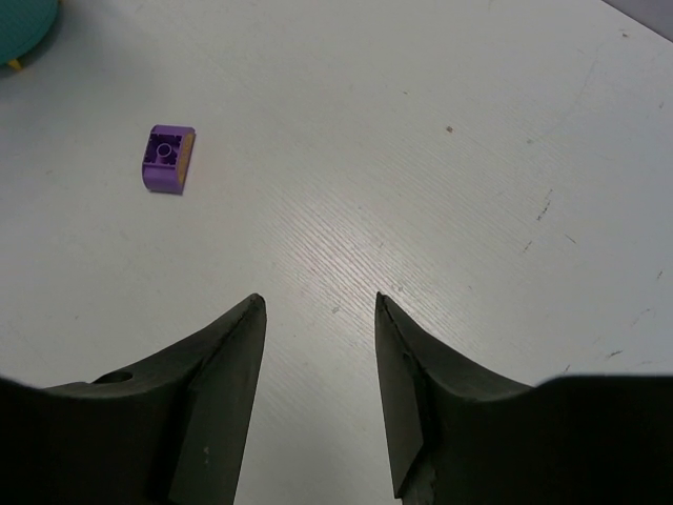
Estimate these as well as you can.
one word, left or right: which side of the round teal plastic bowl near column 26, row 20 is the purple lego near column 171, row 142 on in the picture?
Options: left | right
right
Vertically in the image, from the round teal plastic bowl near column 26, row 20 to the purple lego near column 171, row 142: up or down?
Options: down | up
down
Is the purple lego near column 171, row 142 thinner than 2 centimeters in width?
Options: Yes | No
No
